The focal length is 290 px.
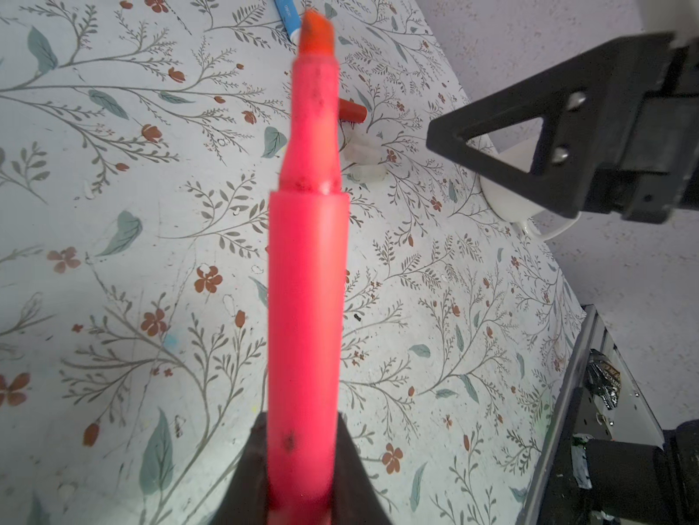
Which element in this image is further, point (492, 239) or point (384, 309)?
point (492, 239)

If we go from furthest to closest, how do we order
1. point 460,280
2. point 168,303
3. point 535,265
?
point 535,265 → point 460,280 → point 168,303

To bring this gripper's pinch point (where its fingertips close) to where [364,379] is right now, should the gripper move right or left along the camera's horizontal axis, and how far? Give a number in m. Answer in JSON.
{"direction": "right", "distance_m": 0.025}

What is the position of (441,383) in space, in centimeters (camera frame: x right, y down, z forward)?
(7.6, 9.7, 27.1)

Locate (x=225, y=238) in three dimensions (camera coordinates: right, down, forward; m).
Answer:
(-0.081, -0.014, 0.178)

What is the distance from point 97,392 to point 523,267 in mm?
497

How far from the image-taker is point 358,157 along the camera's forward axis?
292 mm

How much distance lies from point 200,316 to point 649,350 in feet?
2.33

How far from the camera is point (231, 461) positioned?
14.5cm

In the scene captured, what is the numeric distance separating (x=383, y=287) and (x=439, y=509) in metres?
0.15

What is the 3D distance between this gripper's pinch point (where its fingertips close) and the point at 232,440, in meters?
0.08

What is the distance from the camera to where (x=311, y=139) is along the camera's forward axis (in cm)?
5.2

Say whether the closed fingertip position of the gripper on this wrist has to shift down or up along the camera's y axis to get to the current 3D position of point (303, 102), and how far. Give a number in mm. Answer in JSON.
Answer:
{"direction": "up", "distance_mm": 77}

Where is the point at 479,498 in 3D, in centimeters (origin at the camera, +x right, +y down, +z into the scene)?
(10.1, 17.7, 25.8)

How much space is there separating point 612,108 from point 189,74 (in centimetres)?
23.9

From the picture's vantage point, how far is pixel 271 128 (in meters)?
0.23

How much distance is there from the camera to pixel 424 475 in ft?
0.75

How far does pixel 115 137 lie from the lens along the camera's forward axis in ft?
0.50

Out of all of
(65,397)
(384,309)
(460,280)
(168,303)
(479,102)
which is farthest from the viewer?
(460,280)

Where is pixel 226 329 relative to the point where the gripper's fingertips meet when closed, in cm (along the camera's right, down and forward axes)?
(-5.6, -1.4, 6.9)

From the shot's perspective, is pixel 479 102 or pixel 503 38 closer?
pixel 479 102

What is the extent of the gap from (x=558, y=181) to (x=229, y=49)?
0.804 feet

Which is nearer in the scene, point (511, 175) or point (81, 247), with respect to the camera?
point (81, 247)

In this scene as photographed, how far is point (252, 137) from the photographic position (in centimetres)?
21.7

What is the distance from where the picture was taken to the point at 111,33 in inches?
6.58

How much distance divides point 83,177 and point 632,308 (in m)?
0.74

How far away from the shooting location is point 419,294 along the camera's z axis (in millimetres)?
290
